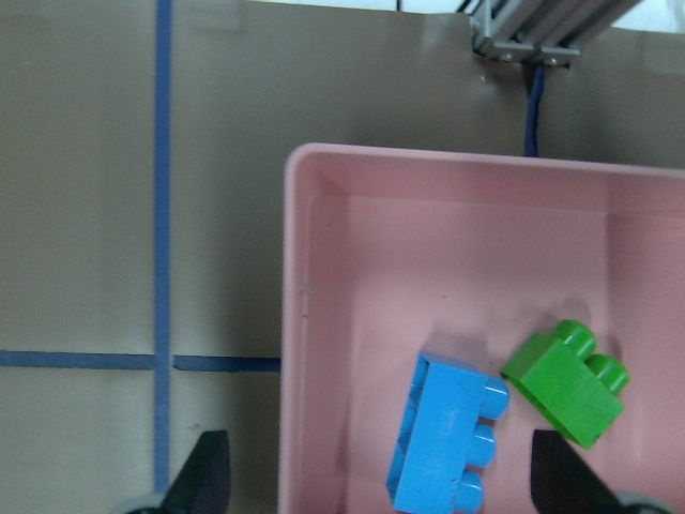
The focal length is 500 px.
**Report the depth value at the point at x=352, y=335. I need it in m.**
0.334 m

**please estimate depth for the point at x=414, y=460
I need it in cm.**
30.8 cm

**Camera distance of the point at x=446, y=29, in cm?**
33.8 cm

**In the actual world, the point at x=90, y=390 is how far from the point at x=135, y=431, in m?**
0.040 m

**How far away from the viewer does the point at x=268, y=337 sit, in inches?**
13.1 in

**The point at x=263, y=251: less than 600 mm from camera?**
yep

